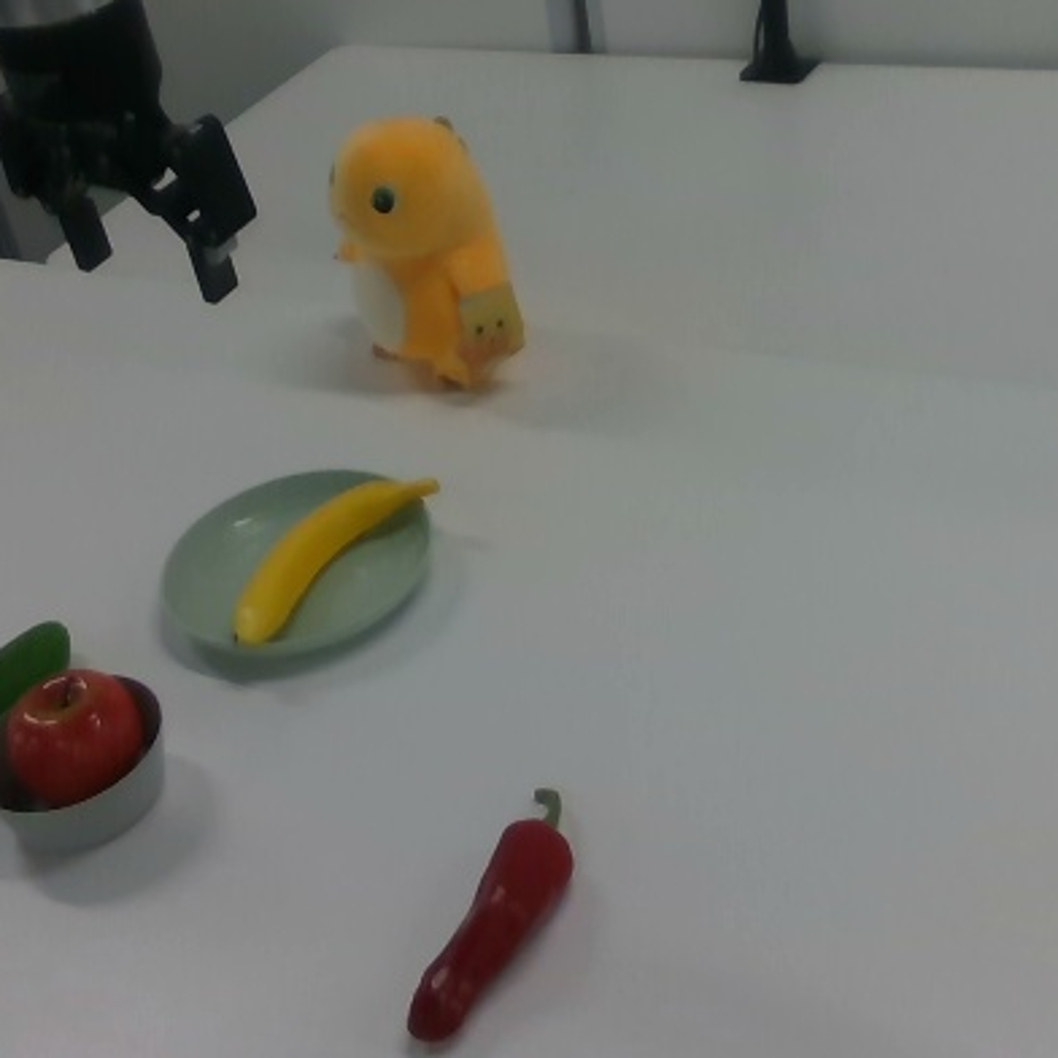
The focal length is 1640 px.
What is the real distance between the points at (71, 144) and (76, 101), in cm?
5.0
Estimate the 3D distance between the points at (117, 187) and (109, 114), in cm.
5.7
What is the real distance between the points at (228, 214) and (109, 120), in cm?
7.4
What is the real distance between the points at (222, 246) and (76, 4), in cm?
15.0
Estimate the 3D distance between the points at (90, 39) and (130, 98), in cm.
3.7
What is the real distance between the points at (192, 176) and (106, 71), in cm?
6.4
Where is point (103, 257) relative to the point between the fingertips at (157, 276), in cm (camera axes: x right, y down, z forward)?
-3.6, -1.2, 2.2
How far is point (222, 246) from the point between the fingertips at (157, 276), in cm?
6.2
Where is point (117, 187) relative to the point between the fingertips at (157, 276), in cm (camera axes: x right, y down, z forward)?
-0.9, -4.2, -5.0
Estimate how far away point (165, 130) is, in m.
0.814
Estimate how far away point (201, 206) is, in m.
0.820
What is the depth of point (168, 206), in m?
0.832
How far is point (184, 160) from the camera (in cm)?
80.4
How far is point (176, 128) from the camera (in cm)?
81.3
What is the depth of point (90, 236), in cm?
90.8
